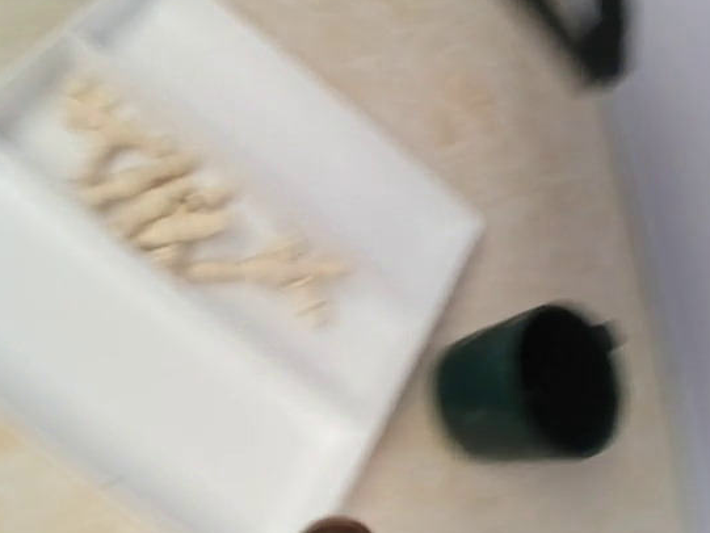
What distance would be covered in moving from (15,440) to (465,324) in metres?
0.281

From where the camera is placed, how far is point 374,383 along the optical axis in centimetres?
39.2

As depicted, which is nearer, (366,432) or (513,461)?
(366,432)

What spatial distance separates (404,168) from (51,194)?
231 millimetres

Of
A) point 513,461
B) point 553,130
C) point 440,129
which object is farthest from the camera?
point 553,130

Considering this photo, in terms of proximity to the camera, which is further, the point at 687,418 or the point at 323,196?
the point at 687,418

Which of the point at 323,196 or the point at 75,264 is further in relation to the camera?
the point at 323,196

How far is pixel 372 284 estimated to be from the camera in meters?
0.413

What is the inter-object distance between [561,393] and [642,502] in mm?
138

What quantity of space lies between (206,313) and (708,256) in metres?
0.433

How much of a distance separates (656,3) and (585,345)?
39.5 cm

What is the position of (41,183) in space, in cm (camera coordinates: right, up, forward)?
(-16.8, 4.5, 33.7)

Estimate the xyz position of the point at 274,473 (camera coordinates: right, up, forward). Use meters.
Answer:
(-0.042, -0.111, 0.349)

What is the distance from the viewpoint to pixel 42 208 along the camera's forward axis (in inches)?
13.16

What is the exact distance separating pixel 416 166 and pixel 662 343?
258mm

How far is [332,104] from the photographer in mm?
439

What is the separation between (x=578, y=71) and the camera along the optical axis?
0.195 metres

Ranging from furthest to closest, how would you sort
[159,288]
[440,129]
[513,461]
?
[440,129]
[513,461]
[159,288]

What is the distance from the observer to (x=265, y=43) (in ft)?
1.402

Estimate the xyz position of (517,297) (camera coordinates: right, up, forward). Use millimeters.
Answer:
(115, -22, 469)

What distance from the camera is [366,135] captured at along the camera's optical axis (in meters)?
0.446

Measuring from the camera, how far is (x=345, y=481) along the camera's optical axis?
0.353 meters

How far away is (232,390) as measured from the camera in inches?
13.90
